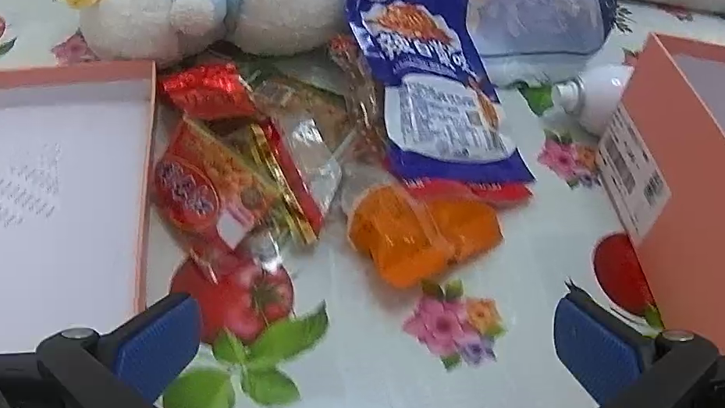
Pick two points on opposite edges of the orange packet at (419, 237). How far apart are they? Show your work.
Real size ≈ 8.1 cm
Edges: (346, 215), (476, 255)
Size in the image = √((476 - 346)² + (255 - 215)²) = 136 px
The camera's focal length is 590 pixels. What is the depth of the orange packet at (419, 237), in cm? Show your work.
Depth = focal length × real size / size in the image = 590 × 8.1 / 136 = 35.1 cm
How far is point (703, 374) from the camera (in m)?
0.078
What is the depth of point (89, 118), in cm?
37.7
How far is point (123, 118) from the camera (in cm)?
38.1
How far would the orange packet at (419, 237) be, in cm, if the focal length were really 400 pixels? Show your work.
Depth = focal length × real size / size in the image = 400 × 8.1 / 136 = 23.8 cm
